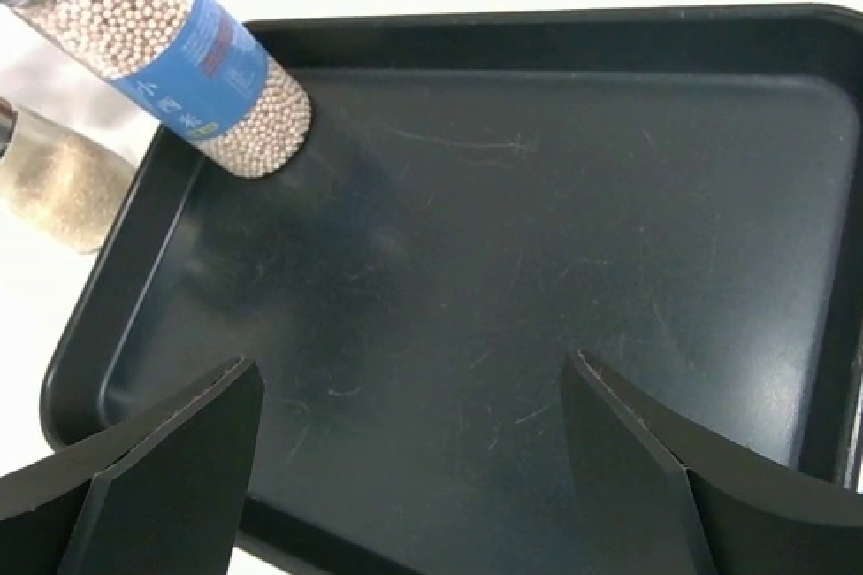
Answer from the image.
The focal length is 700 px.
TCP approach offset of the black tray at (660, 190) = 11.3 cm
lateral move to align with the black tray = 9.2 cm to the right
